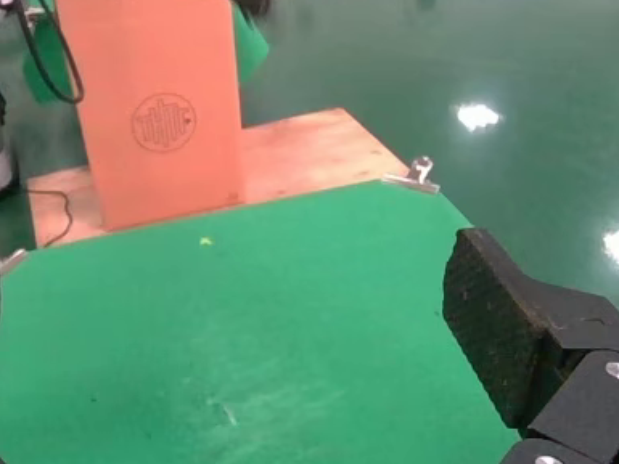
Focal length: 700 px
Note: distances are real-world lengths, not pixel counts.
Based on this photo, what's the distance between point (275, 443) and point (309, 138)? Use a full sentence.
Answer:
Measured in 3D, the distance from point (275, 443) to point (309, 138) is 153 cm.
What is the distance between the camera and point (184, 56)? Use a full sentence.
Answer:
Measured from the camera, point (184, 56) is 155 cm away.
Distance from point (566, 116) to point (184, 56)? Use a full sentence.
Answer:
Between point (184, 56) and point (566, 116), the distance is 123 cm.
Could you check which is nearer to the camera, point (245, 134) or point (518, 63)? Use a full sentence.
Answer:
Looking at point (245, 134) and point (518, 63), the camera sits closer to point (245, 134).
In three-dimensional space, how far apart are point (518, 63) and point (608, 204)? Use a full sentence.
Answer:
The real-world distance between point (518, 63) and point (608, 204) is approximately 77 cm.
Estimate how far from the lens point (566, 116) is. Use a full sentence.
Answer:
The depth at point (566, 116) is 223 cm.
Roughly how much farther back than point (275, 443) is point (608, 204)? Use a full sentence.
Answer:
Compared with point (275, 443), point (608, 204) is farther from the lens by 129 cm.
